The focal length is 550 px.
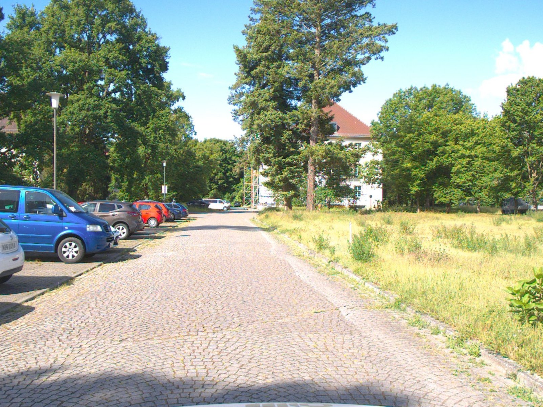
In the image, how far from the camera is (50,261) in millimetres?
14961

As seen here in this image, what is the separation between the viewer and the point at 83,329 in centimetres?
671

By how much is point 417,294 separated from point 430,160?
181ft

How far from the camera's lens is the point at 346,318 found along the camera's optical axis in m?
7.44

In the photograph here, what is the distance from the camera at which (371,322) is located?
7308 mm

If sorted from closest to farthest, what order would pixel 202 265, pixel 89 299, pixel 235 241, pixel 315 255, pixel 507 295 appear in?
pixel 507 295 < pixel 89 299 < pixel 202 265 < pixel 315 255 < pixel 235 241

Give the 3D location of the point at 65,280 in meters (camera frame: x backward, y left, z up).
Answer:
(-11.14, 4.22, -1.51)

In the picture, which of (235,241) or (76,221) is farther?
(235,241)

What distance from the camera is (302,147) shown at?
6201 cm

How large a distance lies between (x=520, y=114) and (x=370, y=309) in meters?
41.3

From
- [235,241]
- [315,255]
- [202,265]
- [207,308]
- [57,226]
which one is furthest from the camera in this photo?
[235,241]

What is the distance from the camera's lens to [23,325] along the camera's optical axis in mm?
7013

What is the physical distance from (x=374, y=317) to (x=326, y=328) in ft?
3.36

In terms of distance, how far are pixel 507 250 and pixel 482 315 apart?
377 inches

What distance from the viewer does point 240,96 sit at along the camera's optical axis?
60.1m

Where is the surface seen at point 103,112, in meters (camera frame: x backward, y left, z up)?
(-58.66, 18.16, 9.35)

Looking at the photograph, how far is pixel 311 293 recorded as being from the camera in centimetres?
936

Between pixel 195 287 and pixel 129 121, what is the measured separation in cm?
6653

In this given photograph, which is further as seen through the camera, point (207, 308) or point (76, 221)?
point (76, 221)

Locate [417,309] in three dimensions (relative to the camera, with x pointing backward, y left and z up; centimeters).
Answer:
(-799, -212, -146)

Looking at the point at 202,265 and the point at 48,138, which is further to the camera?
the point at 48,138

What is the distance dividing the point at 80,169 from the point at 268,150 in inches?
811

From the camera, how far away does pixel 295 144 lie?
56.7m
